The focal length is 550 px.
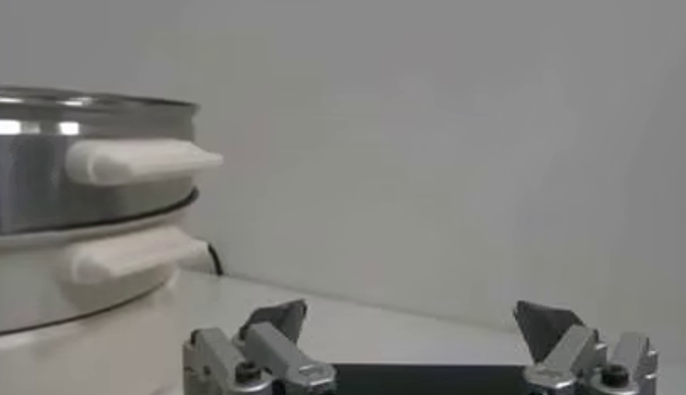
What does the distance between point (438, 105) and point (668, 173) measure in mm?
239

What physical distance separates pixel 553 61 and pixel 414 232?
0.767 ft

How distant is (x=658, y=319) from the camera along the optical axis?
1.763ft

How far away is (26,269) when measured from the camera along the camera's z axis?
0.32 m

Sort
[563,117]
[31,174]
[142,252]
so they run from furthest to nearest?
[563,117]
[142,252]
[31,174]

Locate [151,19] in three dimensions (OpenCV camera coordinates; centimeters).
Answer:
(-24.3, -22.7, 71.7)

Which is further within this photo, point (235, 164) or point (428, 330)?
point (235, 164)

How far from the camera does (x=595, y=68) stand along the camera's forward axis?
0.53 meters

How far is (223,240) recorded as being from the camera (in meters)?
0.72

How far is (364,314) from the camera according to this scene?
2.045 feet

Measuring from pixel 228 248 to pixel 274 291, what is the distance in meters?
0.09

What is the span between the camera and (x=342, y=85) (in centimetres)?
63.0

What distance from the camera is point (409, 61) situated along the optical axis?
0.60m

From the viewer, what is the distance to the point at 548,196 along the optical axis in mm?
559

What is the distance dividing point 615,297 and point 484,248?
142 millimetres

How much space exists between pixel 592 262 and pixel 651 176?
10.4 centimetres

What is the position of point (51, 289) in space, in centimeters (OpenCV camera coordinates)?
(-16.9, 5.3, 33.6)

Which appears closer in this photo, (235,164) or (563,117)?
(563,117)

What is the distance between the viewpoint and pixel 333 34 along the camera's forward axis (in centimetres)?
62.6

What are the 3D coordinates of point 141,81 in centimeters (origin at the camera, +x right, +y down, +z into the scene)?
(-26.0, -15.1, 73.4)

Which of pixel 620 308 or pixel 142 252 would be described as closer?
pixel 142 252

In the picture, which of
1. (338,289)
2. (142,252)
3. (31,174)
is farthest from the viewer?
(338,289)

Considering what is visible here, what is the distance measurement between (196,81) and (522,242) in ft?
1.44
